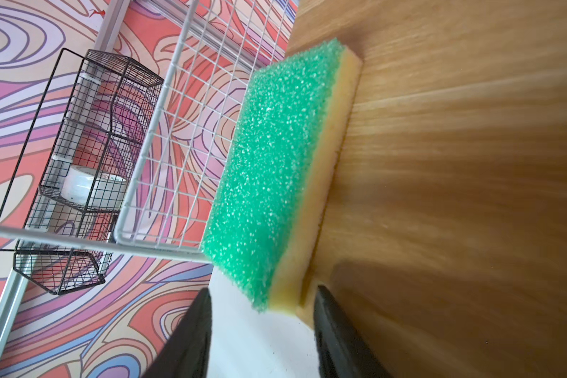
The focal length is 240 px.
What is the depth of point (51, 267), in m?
0.463
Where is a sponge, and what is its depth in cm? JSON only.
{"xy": [271, 196], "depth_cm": 10.9}
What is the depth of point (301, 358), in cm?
36.4
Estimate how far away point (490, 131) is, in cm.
7.3
